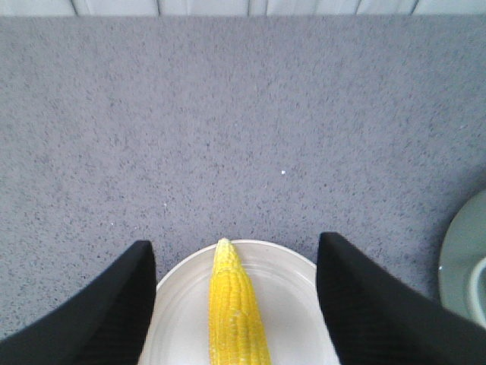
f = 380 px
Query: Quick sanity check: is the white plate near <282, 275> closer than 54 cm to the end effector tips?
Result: Yes.
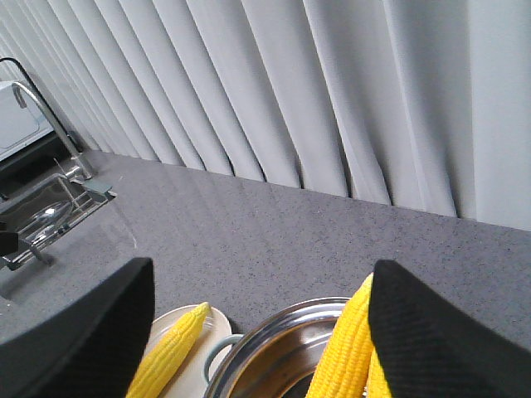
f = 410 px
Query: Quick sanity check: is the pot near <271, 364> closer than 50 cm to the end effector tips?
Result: Yes.
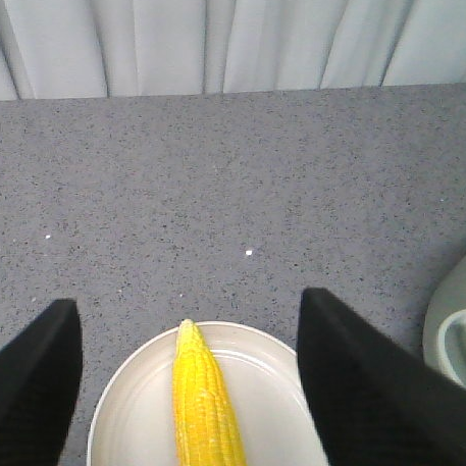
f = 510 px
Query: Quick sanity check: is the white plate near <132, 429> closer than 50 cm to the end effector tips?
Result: Yes.
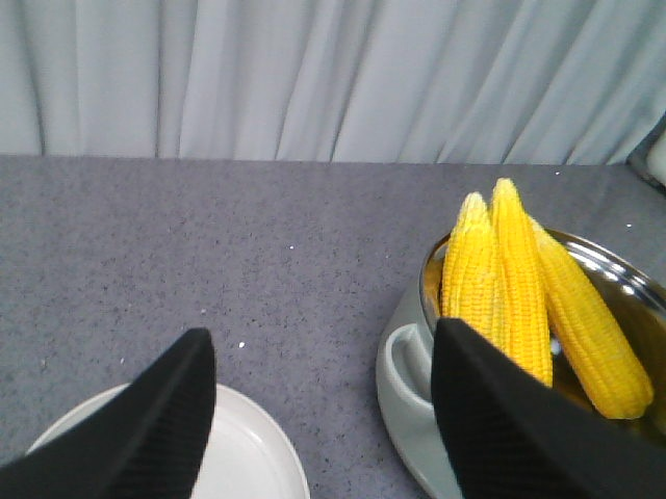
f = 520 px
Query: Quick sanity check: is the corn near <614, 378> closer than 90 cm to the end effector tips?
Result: Yes.
